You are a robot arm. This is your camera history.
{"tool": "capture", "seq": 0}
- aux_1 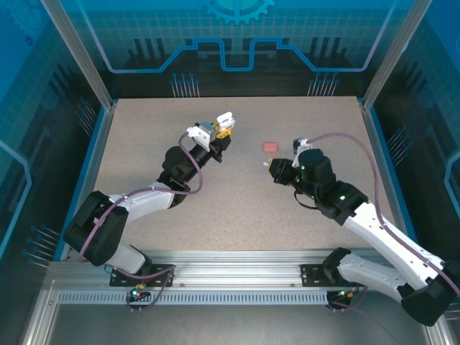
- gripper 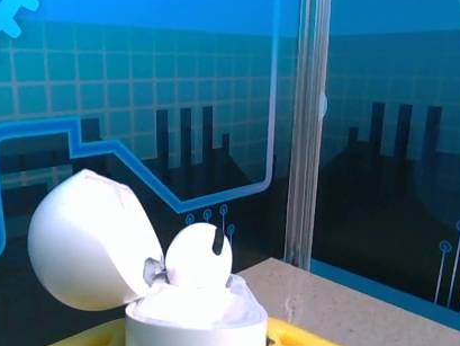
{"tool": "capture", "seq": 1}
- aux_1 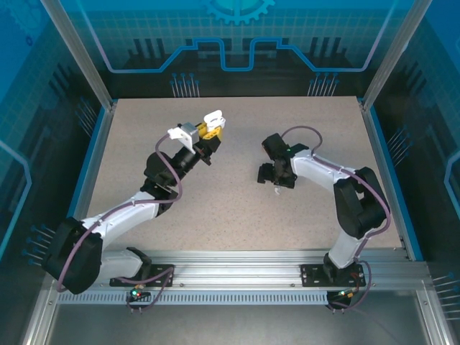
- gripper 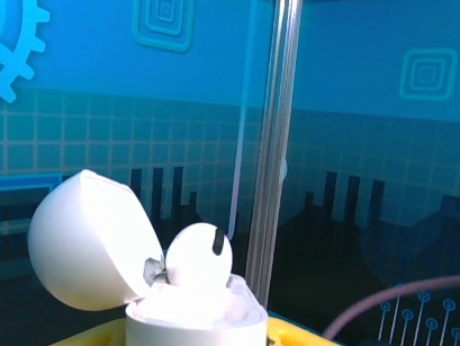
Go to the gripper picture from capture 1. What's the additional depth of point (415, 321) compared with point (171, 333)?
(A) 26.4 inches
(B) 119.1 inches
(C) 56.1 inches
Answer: A
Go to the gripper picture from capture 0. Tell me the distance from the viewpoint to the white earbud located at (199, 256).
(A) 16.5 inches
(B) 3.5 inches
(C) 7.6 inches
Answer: B
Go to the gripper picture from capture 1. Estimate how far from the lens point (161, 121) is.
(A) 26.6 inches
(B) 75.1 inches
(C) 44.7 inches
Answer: A
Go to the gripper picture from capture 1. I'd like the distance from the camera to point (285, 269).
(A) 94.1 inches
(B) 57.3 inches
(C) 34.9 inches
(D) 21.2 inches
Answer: C
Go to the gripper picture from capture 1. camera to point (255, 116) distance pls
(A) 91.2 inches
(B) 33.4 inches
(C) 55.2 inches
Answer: B
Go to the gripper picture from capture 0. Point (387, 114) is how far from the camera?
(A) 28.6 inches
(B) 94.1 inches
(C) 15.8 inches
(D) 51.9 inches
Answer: A
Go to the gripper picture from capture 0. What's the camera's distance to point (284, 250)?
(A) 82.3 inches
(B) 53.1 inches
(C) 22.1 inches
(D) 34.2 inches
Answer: D
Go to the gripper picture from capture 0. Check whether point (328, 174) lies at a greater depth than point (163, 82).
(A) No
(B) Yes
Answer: B
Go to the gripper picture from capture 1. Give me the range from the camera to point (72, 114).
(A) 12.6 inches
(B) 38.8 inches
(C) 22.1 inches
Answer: C
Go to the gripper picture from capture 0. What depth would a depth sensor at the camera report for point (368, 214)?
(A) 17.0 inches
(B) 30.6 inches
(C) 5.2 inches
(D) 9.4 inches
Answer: B
